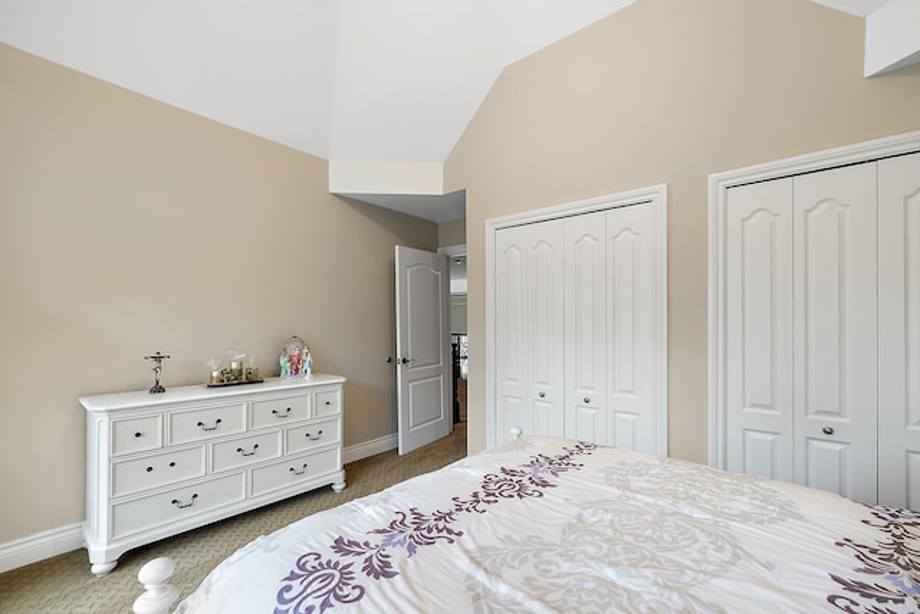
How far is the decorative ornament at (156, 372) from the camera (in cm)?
246.5
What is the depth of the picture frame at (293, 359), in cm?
314.5
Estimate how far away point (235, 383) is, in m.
2.628
